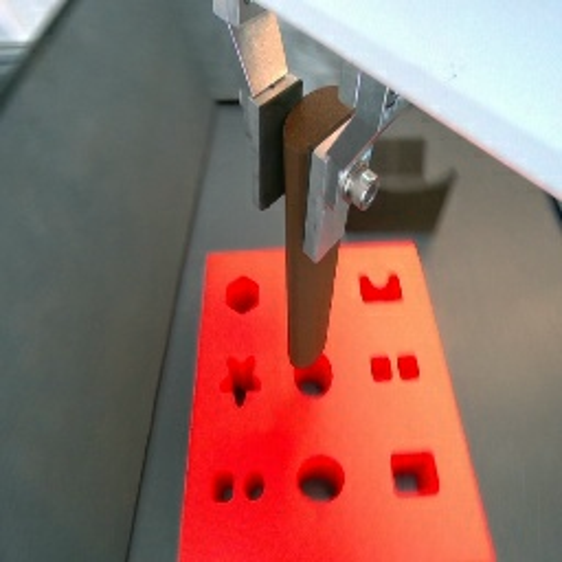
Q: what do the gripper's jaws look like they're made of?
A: silvery metal
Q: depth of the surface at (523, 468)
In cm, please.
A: ~31.5 cm.
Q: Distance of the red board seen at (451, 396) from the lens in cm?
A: ~29.8 cm.
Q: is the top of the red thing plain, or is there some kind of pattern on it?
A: it has rows of cut-out holes in different shapes, like a star, a hexagon, circles and squares.
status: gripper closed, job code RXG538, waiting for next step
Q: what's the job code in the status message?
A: the job code is RXG538.
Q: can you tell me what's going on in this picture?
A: a gripper is holding a long brown peg upright over a red board with variously shaped holes. the peg's lower end is by a round hole near the middle of the board. the board sits on a grey surface with a grey wall on the left, and a white panel covers the top right corner.
